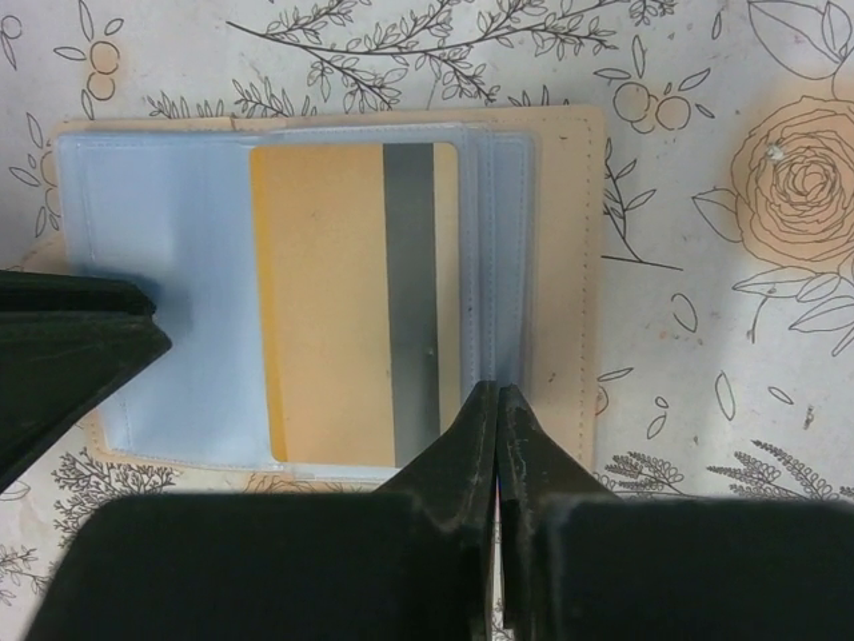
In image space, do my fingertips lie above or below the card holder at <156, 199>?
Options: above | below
below
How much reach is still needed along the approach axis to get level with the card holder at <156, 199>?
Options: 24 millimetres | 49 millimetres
49 millimetres
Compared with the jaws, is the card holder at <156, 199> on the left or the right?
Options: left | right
left
